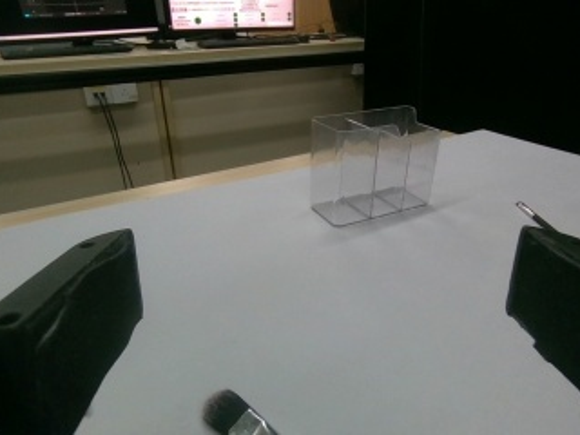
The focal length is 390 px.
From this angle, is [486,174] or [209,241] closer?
[209,241]

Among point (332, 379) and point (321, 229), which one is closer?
point (332, 379)

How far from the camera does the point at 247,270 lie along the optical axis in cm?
33.8

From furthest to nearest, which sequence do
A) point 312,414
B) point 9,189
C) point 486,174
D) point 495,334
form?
point 9,189
point 486,174
point 495,334
point 312,414

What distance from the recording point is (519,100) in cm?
104.3

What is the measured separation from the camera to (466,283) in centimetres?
32.1

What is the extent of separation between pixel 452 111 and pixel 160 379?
1.277 meters

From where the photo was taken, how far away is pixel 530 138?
1037 millimetres

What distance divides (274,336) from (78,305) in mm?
215

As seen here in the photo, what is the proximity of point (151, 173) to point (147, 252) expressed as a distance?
129.2 cm

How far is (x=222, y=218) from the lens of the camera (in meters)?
0.424

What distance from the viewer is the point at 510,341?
0.866 ft

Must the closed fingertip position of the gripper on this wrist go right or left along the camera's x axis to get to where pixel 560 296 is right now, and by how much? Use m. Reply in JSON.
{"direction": "right", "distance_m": 0.045}

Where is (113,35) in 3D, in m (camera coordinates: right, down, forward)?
(-0.737, -0.759, 1.622)

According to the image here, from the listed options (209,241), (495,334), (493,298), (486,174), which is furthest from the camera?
(486,174)

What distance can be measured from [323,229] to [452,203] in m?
0.161

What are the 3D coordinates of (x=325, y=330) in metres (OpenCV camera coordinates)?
(0.025, 0.079, 0.275)

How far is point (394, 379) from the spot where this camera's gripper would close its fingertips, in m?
0.163

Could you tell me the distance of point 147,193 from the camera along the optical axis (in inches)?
21.42

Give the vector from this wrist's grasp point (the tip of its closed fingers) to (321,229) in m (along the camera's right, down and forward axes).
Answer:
(0.024, 0.004, 0.287)

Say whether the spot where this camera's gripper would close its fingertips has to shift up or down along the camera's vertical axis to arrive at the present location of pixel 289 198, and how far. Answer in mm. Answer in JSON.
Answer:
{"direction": "up", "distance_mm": 30}

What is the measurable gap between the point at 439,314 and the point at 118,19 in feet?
5.857

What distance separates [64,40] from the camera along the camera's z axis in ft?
5.060

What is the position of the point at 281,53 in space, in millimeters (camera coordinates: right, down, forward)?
(-27, -542, 1300)

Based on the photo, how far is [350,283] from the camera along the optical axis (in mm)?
322

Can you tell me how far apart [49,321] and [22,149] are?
1520 mm

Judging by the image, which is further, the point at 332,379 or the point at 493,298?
the point at 493,298
